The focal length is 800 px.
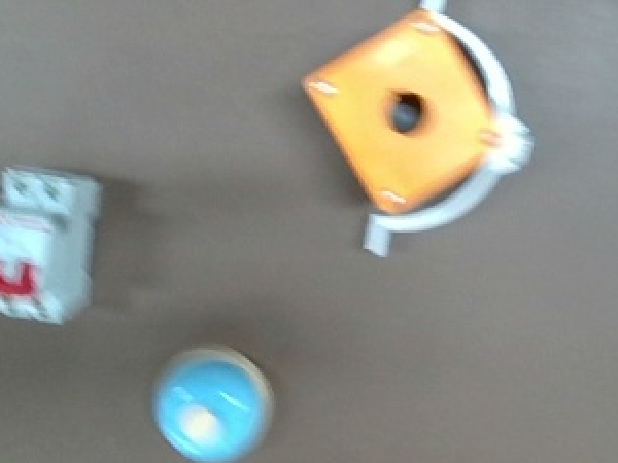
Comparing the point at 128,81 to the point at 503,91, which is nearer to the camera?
the point at 503,91

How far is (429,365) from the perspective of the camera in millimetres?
472

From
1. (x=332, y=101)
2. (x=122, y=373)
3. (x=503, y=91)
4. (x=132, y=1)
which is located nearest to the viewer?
(x=332, y=101)

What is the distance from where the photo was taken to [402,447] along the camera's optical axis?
0.48 meters

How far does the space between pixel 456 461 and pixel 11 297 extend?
27.0cm

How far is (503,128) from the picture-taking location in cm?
43.2

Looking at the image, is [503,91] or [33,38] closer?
[503,91]

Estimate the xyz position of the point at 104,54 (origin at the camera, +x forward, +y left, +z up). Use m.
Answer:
(0.465, 0.116, 0.101)

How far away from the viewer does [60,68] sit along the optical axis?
1.539 feet

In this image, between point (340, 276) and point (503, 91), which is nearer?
point (503, 91)

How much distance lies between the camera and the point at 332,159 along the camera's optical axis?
460 millimetres

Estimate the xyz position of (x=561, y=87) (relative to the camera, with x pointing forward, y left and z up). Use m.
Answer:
(0.440, -0.143, 0.082)

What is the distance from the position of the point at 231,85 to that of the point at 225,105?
1.2cm

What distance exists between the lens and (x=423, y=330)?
0.47 metres

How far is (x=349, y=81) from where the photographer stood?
39.1 cm

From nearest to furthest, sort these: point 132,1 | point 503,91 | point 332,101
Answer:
point 332,101 → point 503,91 → point 132,1

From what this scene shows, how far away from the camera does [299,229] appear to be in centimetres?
46.8

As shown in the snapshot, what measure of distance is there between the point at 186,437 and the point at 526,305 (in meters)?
0.21

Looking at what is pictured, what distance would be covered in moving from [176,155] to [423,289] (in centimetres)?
16.3

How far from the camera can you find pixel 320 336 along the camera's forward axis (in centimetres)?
47.6

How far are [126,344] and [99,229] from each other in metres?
0.07

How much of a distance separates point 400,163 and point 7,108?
0.24 meters

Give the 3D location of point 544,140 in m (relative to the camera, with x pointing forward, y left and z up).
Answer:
(0.445, -0.135, 0.052)
